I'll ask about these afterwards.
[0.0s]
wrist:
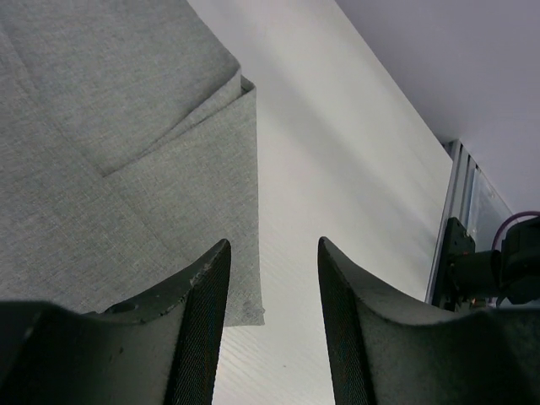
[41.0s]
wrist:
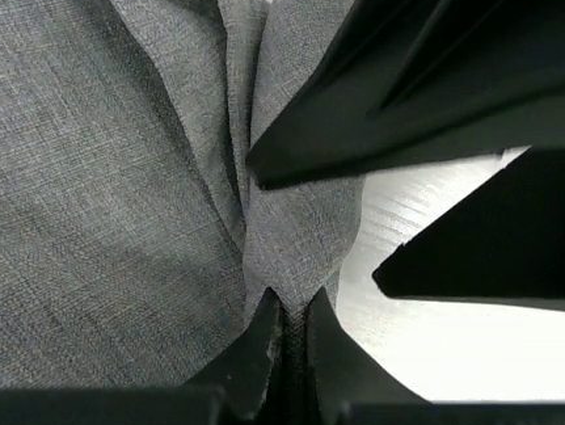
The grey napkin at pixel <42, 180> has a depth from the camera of 0.137 meters.
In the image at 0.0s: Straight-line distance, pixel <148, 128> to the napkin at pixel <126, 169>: 0.042 meters.
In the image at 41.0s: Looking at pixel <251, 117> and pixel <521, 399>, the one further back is pixel <521, 399>.
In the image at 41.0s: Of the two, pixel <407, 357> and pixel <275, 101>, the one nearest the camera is pixel <275, 101>.
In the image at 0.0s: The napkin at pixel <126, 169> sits 0.243 meters from the camera.
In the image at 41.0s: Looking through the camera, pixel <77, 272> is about 0.136 meters away.
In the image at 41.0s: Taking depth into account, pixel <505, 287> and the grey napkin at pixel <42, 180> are 0.132 meters apart.
